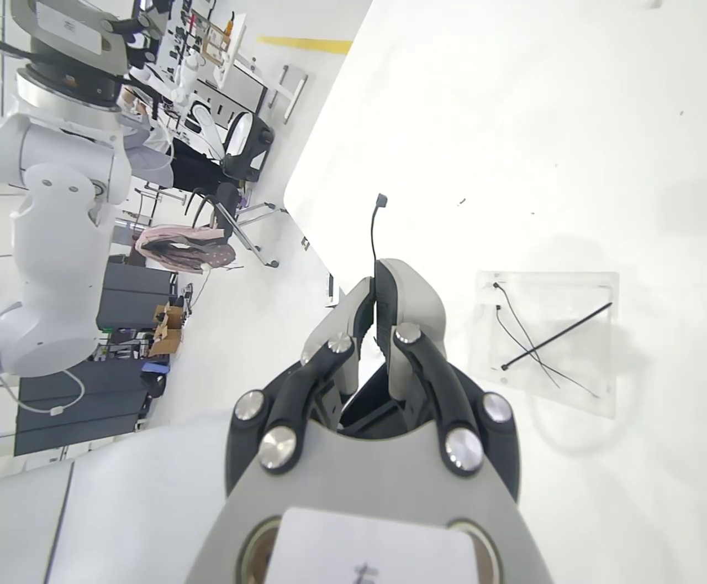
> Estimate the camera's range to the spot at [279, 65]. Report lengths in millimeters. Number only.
2826
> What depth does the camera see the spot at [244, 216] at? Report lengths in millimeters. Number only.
2398
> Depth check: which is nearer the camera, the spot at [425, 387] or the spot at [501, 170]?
spot at [425, 387]
